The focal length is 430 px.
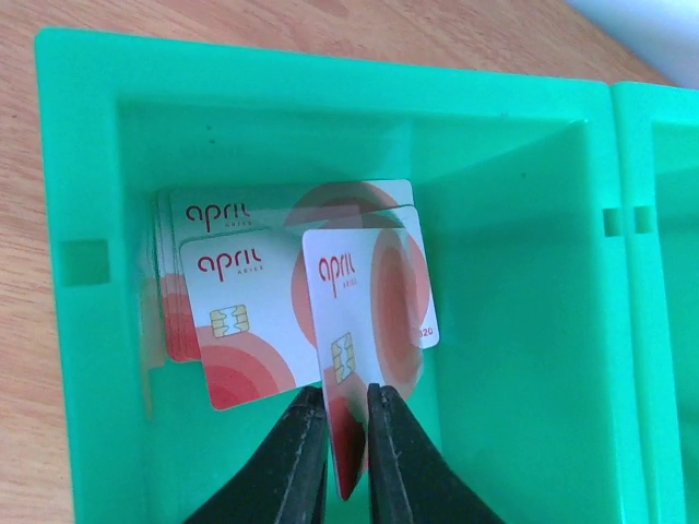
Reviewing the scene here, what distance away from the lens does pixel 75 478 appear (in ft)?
0.202

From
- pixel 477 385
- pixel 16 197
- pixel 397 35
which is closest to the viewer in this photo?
pixel 16 197

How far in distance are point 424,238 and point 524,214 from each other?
0.175ft

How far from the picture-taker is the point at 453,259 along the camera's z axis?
0.157 metres

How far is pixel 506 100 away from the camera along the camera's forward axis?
9.3 centimetres

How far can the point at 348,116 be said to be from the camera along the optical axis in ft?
0.275

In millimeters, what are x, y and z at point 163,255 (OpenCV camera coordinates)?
(-56, -1, 130)

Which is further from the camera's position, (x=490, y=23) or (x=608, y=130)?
(x=490, y=23)

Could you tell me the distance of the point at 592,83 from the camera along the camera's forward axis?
102 millimetres

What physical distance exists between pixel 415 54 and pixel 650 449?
0.517ft

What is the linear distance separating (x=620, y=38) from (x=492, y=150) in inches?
6.55

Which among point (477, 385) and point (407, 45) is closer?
point (477, 385)

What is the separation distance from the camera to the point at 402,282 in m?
0.146

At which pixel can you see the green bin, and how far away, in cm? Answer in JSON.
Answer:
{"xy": [328, 82], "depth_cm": 7.8}

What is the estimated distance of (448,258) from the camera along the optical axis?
0.160 m

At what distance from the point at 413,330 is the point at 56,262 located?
0.364ft

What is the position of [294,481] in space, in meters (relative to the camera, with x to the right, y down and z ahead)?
(-0.007, 0.032, 0.061)

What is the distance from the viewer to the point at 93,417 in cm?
6.3
